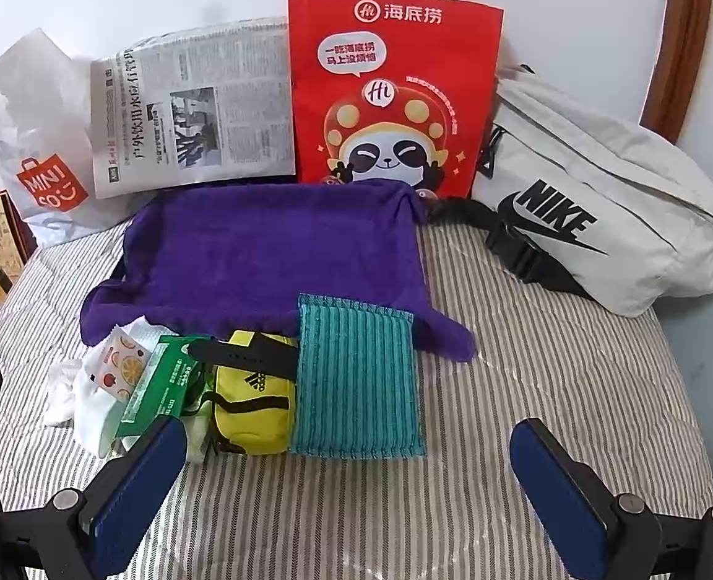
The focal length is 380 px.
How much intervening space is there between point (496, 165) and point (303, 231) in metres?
0.246

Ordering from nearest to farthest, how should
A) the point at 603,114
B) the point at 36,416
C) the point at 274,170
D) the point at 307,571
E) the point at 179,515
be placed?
1. the point at 307,571
2. the point at 179,515
3. the point at 36,416
4. the point at 603,114
5. the point at 274,170

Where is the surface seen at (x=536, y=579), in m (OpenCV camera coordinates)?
(0.137, 0.213, 0.200)

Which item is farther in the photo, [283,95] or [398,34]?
[283,95]

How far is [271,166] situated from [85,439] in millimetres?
372

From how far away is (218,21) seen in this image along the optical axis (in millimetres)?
390

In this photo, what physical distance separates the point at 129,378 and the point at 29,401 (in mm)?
160

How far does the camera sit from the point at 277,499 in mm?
250

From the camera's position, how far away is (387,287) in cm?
38.3

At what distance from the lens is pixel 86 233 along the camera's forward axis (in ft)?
1.519

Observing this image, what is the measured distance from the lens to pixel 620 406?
11.73 inches

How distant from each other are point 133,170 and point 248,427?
0.359 meters

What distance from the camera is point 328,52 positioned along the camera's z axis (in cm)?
36.0

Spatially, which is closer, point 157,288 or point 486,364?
point 486,364

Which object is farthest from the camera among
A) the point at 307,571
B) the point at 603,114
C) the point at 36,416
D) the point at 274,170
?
the point at 274,170

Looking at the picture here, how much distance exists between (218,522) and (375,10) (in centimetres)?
49.2

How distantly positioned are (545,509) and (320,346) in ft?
0.662

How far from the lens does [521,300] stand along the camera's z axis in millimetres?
391

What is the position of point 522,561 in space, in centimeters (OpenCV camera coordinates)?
(12.6, 20.0, 21.2)

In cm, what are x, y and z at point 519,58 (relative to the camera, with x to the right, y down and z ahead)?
(22.5, -32.2, 42.2)

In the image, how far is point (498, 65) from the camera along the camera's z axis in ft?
1.302

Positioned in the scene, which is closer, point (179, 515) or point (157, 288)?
point (179, 515)

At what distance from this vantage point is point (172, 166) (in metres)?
0.437
